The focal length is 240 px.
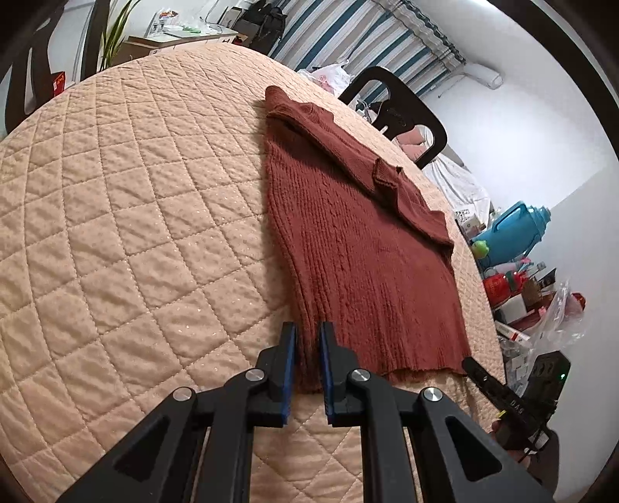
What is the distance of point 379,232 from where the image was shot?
0.776ft

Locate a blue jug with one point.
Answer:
(515, 228)

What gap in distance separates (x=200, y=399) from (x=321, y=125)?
1.074 ft

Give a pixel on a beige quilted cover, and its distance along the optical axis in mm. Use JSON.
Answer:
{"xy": [135, 232], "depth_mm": 102}

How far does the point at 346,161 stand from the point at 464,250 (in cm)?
49.6

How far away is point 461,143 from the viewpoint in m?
2.245

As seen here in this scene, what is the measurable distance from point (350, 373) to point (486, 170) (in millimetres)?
2872

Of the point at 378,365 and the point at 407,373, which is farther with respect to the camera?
the point at 407,373

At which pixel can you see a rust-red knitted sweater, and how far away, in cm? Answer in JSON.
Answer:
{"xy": [360, 248], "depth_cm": 20.1}

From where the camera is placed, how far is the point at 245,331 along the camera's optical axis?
11.8 cm

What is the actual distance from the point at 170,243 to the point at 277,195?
0.084 metres

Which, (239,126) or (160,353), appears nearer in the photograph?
(160,353)

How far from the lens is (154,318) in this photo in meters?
0.092

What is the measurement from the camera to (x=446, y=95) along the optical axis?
2658mm

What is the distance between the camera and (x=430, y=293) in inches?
9.85

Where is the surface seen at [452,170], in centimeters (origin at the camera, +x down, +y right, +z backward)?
(-105.2, 161.2, -208.1)

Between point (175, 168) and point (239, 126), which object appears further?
point (239, 126)

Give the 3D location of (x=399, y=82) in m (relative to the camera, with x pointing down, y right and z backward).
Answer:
(-0.598, 0.308, -0.560)

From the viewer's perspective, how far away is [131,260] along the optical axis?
9.5 cm

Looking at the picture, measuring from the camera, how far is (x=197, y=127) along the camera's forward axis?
163mm
